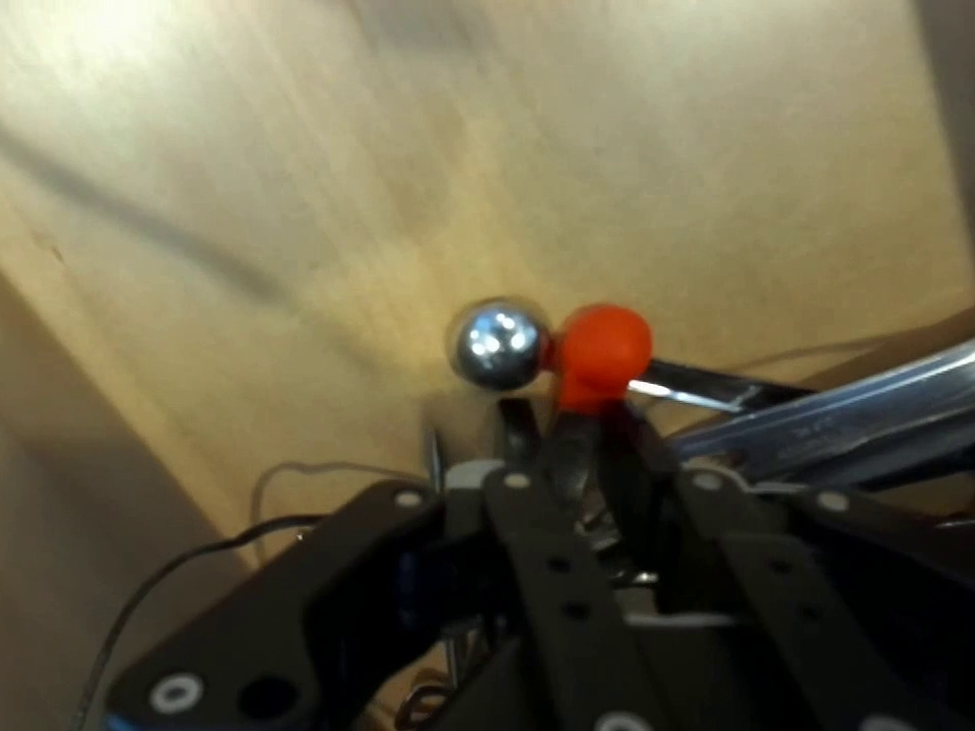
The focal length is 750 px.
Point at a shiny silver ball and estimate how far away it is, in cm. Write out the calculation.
Location: (500, 345)
Endpoints: (452, 331), (544, 356)
Apparent span = √((544 − 452)² + (356 − 331)²) = 95 px
Physical span ≈ 2.1 cm
Depth = focal length × physical span ÷ apparent span = 750 × 2.1 ÷ 95 = 16.6 cm
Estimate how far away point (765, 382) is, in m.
0.169
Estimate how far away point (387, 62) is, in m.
0.142
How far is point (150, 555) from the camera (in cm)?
18.6
